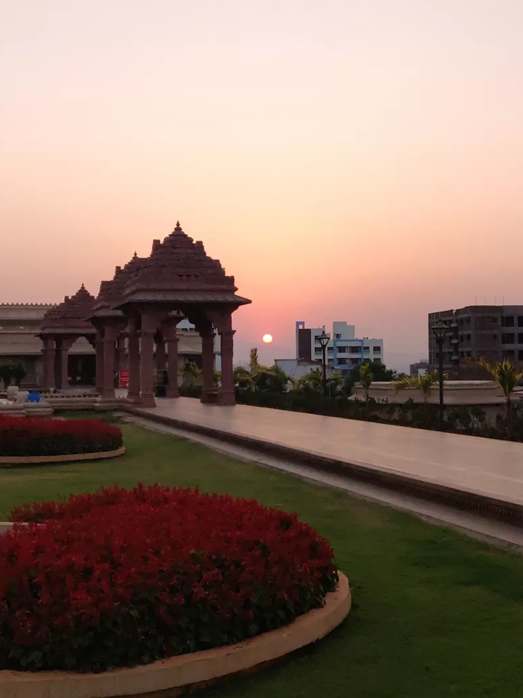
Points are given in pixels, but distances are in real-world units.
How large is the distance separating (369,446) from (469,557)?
8.28 meters

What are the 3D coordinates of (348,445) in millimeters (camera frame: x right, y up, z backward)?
(1560, -1733, -15271)

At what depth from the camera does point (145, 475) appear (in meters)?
12.6

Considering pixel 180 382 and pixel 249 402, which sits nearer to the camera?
pixel 249 402

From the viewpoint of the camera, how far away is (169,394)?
3660cm

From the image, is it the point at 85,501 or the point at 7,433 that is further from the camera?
the point at 7,433

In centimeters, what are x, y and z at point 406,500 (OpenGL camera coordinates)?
(169, -178, -995)

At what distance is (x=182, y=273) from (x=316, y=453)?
15.6 meters

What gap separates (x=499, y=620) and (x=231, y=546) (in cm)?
173

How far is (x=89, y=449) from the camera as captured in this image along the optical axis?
1500cm

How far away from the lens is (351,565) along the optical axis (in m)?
6.81

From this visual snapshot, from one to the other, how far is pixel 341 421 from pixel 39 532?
17.2m

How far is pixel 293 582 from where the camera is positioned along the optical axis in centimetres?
521

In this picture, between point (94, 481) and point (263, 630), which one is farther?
point (94, 481)

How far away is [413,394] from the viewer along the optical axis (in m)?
31.1

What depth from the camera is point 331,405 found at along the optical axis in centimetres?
2573

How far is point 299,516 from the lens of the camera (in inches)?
354

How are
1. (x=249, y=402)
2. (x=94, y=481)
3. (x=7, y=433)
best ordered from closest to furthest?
(x=94, y=481), (x=7, y=433), (x=249, y=402)

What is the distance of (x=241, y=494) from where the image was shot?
411 inches

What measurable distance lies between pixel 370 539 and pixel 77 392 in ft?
107

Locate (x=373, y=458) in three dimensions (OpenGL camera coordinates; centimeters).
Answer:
(172, -168, -1302)

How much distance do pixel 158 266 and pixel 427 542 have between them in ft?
69.7

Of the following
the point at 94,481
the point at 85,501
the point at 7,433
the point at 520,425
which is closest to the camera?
the point at 85,501
